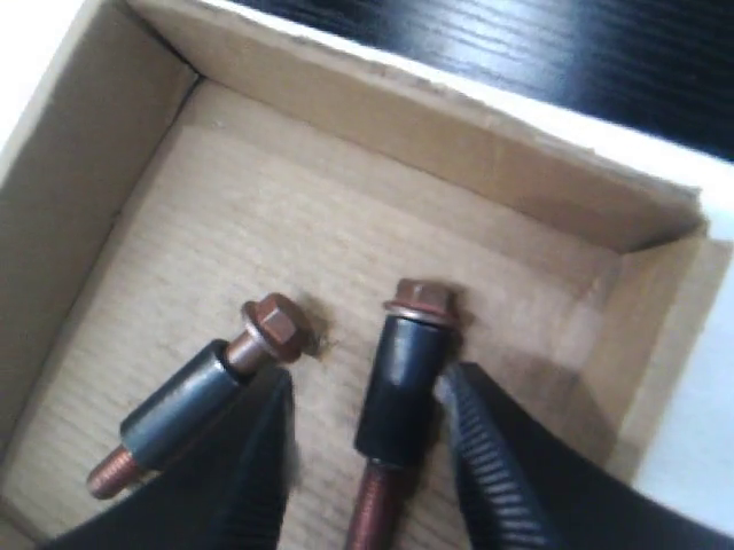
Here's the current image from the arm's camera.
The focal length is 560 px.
> Estimate the camera's range to pixel (687, 198). No need to be exact.
roughly 11 centimetres
> How far does pixel (235, 37) lie from the point of view of this shot? No need to be exact.
roughly 14 centimetres
> For the log: distance between pixel (536, 366) and pixel (701, 88)? No need to be exact.
roughly 9 centimetres
> What's the distance from my viewpoint to pixel (701, 88)? No need to be exact.
roughly 15 centimetres
> From where this photo was taken, how far away is pixel (335, 400)? No need to be exact.
roughly 16 centimetres
> Camera-wise, pixel (309, 205) or pixel (536, 366), which is closer?
pixel (536, 366)
> From where this photo was taken, how far away is pixel (303, 418)? No need to be exact.
roughly 16 centimetres
